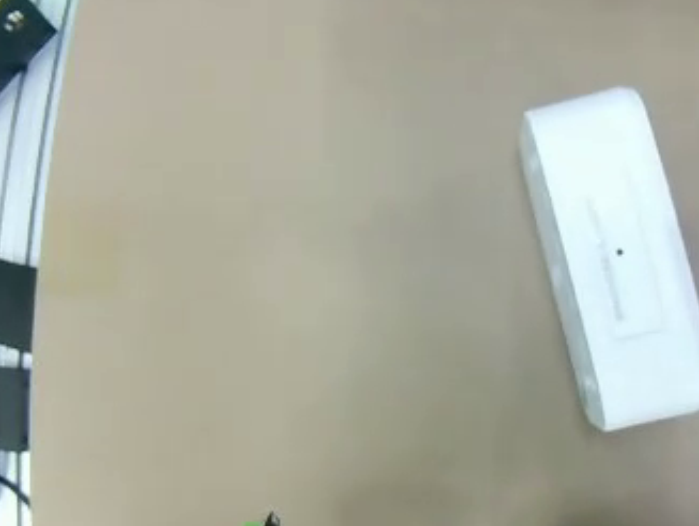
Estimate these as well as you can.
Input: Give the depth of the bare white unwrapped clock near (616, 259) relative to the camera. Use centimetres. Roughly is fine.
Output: around 28 cm
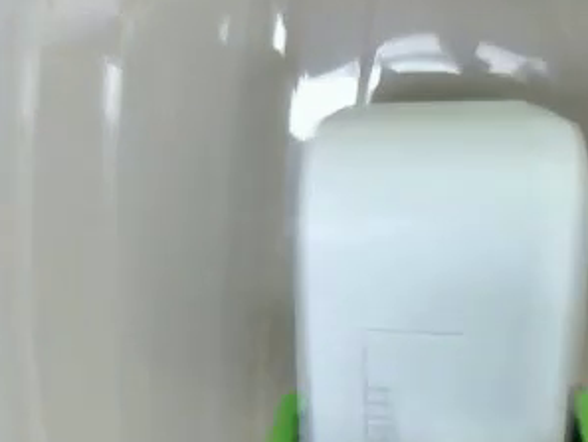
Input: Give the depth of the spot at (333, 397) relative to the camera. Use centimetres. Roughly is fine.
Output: around 13 cm
